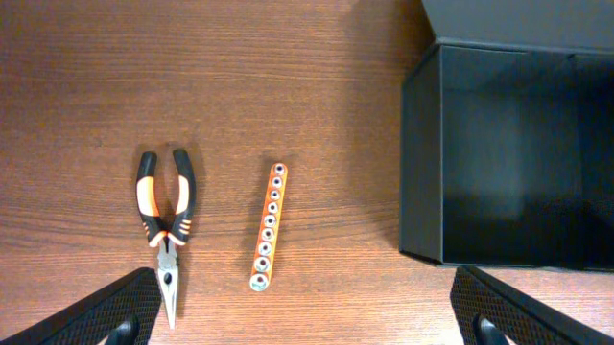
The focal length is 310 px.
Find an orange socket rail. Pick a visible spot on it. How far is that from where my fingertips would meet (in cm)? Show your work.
Where the fingertips would meet: pixel (304, 283), depth ≈ 9.5 cm
Orange socket rail: pixel (275, 187), depth ≈ 29.8 cm
Forward = object depth - fingertip depth = 29.8 - 9.5 = 20.3 cm
Right of the fingertips ≈ -3.0 cm
Down from the fingertips ≈ -2.0 cm
Straight-line distance = sqrt(forward^2 + right^2 + down^2) = sqrt(20.3^2 + (-3.0)^2 + (-2.0)^2) = 20.6 cm
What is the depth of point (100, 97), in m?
0.319
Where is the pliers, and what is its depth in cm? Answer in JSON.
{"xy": [163, 238], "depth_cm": 28.9}
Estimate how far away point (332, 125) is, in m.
0.327
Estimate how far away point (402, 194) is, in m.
0.315
